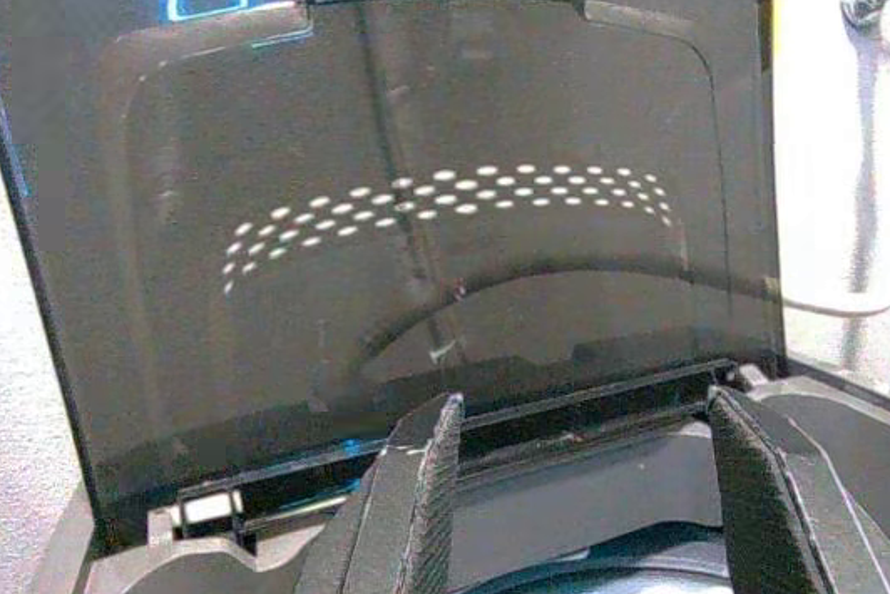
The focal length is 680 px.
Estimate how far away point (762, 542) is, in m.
0.083
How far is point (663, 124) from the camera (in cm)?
41.8
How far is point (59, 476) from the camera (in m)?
0.470
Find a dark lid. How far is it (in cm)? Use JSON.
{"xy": [338, 179], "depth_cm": 35.4}
